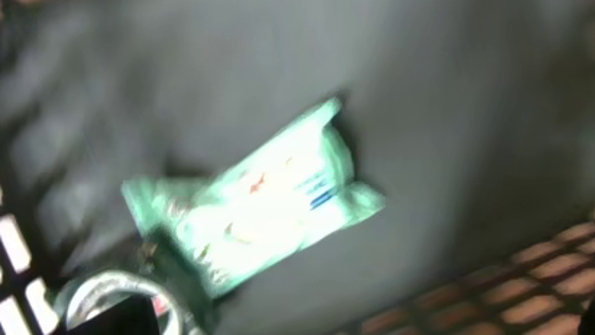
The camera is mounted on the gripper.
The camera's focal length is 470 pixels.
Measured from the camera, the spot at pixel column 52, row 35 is 27.4 cm away.
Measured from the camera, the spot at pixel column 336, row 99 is 29.0 cm away.
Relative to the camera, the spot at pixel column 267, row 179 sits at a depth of 28.3 cm.
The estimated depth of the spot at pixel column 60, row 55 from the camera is 27.6 cm.
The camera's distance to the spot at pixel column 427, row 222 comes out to 29.7 cm.
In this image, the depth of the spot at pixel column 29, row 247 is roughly 26.7 cm.
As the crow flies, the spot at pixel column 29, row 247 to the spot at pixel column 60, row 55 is 10.4 cm.
